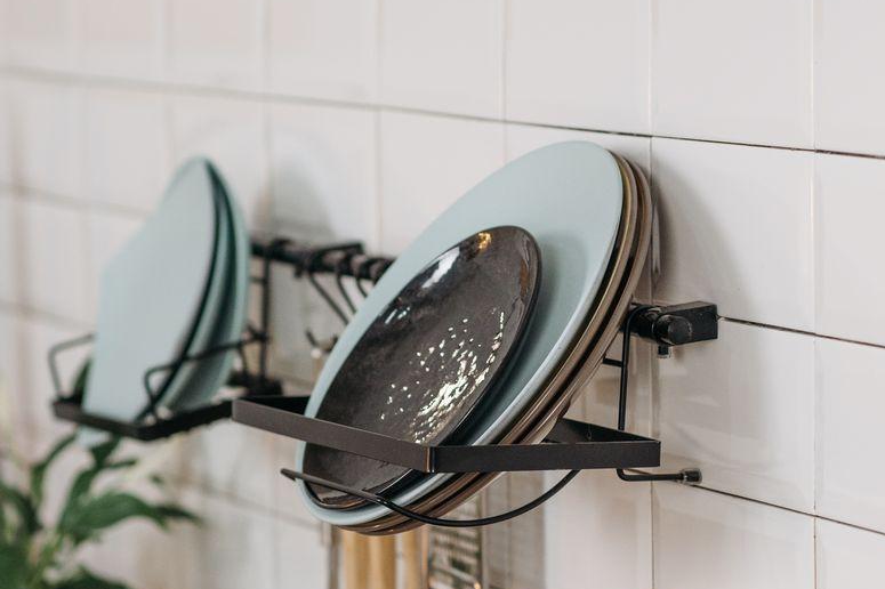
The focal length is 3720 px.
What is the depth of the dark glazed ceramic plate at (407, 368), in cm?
223.0
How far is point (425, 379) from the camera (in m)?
2.18
